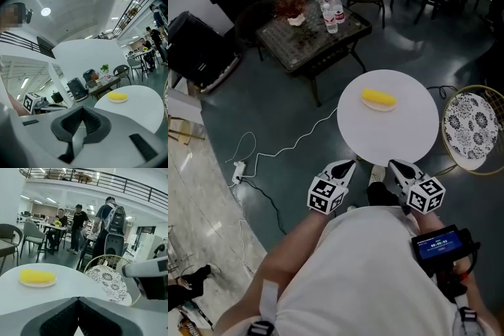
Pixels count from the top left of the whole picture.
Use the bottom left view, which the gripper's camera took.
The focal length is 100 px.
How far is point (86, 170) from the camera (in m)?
4.116
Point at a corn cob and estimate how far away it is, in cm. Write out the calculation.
Pixel: (38, 277)
Edges: (19, 276), (55, 276)
Apparent size = 55 - 19 = 36 px
True size ≈ 15.8 cm
Distance from the camera = focal length * true size / apparent size = 100 * 15.8 / 36 = 43.9 cm
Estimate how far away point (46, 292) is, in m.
0.383
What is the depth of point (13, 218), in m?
2.990
